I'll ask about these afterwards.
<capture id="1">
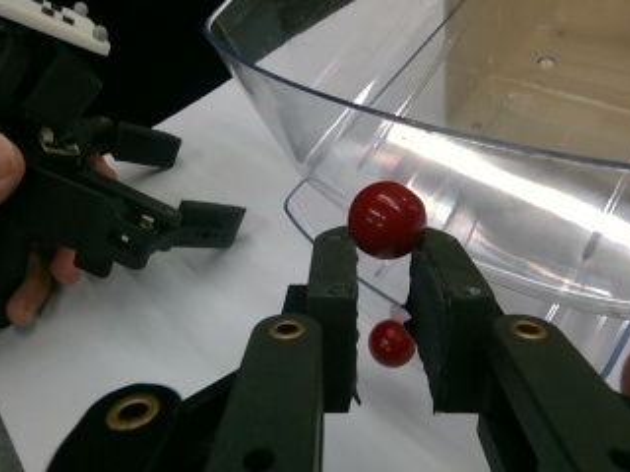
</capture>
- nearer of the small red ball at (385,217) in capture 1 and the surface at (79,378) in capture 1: the small red ball at (385,217) in capture 1
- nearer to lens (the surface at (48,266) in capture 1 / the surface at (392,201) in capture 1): the surface at (392,201) in capture 1
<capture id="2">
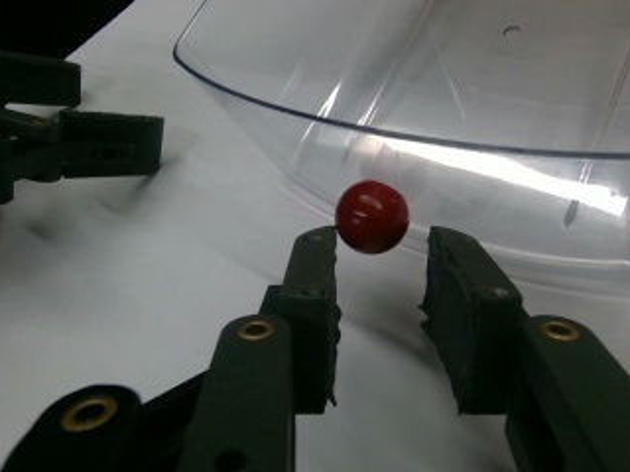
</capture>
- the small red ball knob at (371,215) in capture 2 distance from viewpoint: 0.087 m
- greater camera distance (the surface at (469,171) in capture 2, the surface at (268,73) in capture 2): the surface at (268,73) in capture 2
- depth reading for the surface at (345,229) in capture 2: 0.091 m
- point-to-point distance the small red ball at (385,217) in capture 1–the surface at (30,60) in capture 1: 0.164 m
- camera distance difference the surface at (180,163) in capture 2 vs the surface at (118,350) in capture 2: 0.042 m
